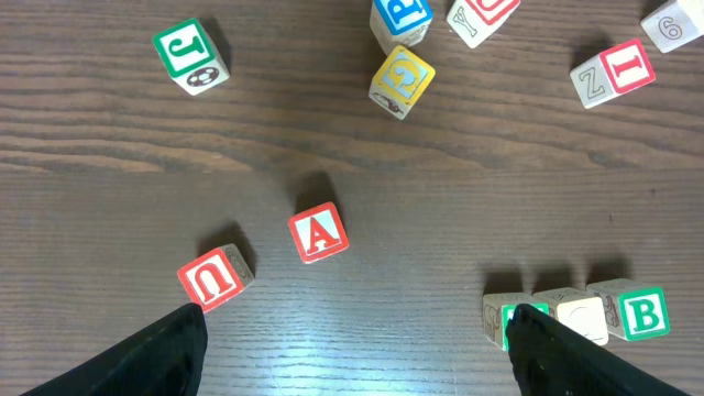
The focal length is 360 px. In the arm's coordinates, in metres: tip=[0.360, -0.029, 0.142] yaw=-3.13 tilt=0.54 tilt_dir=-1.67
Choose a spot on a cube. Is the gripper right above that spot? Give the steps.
Cube: at (404, 76)
Spot straight below the gripper: (338, 264)
Offset right in the image ~ 0.038 m
Offset up in the image ~ 0.119 m
Image right, in the arm's axes = (cos(yaw), sin(yaw)) = (cos(-3.13), sin(-3.13)) = (-1.000, -0.012)
Image up, in the arm's axes = (-sin(yaw), cos(yaw)) = (0.012, -1.000)
Move = offset right * image right + offset up * image up = 0.038 * (-1.000, -0.012) + 0.119 * (0.012, -1.000) = (-0.037, -0.119) m
Goal = tip + move = (0.360, -0.029) + (-0.037, -0.119) = (0.323, -0.148) m
Distance to move = sqrt((-0.037)**2 + (-0.119)**2) = 0.125 m
Lined up (within 0.02 m)? 0.125 >= 0.02, so no
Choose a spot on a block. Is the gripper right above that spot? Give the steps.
Block: at (187, 50)
Spot straight below the gripper: (338, 264)
Offset right in the image ~ -0.094 m
Offset up in the image ~ 0.132 m
Image right, in the arm's axes = (cos(yaw), sin(yaw)) = (cos(-3.13), sin(-3.13)) = (-1.000, -0.012)
Image up, in the arm's axes = (-sin(yaw), cos(yaw)) = (0.012, -1.000)
Move = offset right * image right + offset up * image up = -0.094 * (-1.000, -0.012) + 0.132 * (0.012, -1.000) = (0.096, -0.131) m
Goal = tip + move = (0.360, -0.029) + (0.096, -0.131) = (0.456, -0.160) m
Distance to move = sqrt(0.096**2 + (-0.131)**2) = 0.162 m
Lined up (within 0.02 m)? 0.162 >= 0.02, so no
